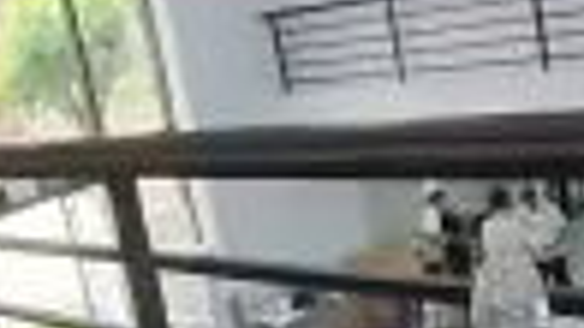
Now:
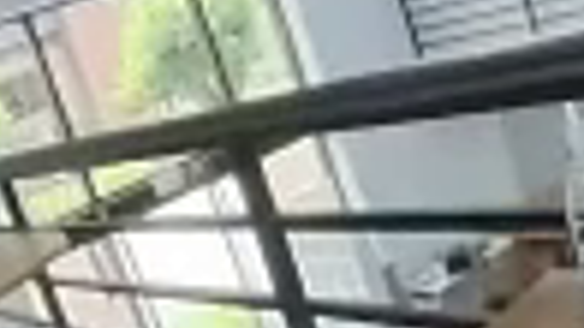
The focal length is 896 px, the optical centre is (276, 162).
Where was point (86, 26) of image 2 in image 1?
out of view
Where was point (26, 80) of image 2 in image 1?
out of view
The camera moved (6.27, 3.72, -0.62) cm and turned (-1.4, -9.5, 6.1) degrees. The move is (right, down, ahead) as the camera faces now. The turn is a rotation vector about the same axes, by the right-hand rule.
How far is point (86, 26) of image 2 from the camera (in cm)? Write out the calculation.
Same point in image 1: out of view, so can't triangulate
Depth: about 623.0 cm
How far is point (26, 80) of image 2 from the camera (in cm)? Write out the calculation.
Same point in image 1: out of view, so can't triangulate
Depth: about 600.0 cm
